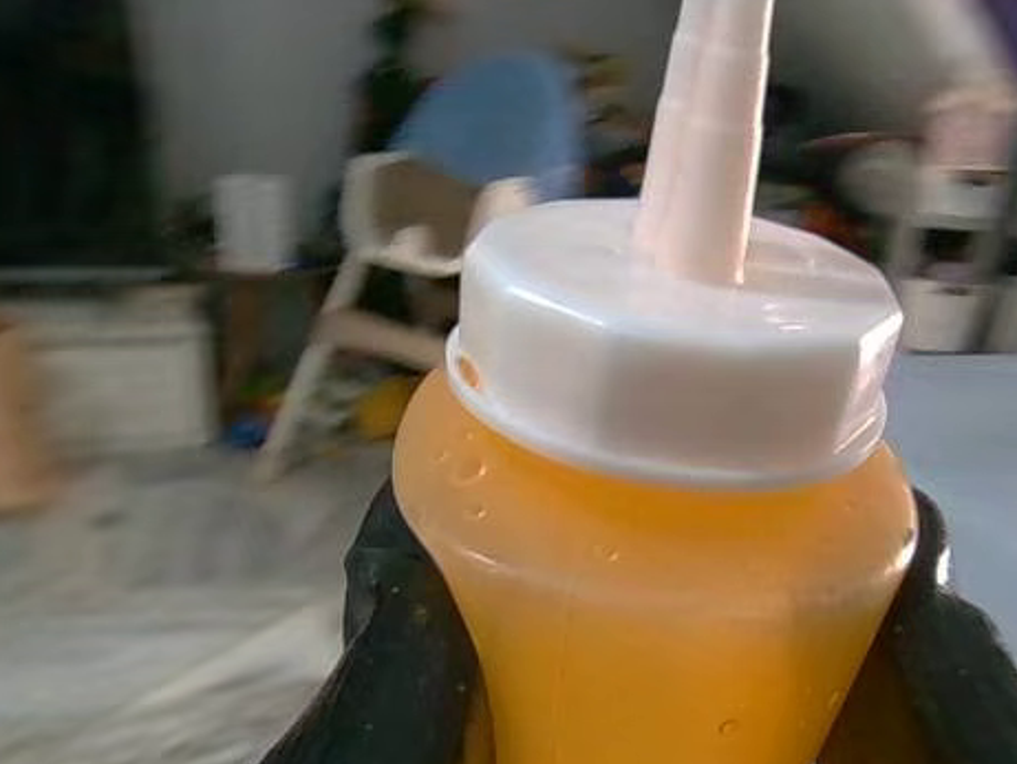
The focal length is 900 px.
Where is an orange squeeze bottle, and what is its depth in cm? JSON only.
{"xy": [651, 484], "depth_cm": 6.4}
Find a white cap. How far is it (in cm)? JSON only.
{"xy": [665, 338], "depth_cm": 5.8}
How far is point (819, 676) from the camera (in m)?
0.071
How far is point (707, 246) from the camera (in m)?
0.062
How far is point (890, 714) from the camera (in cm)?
7.1
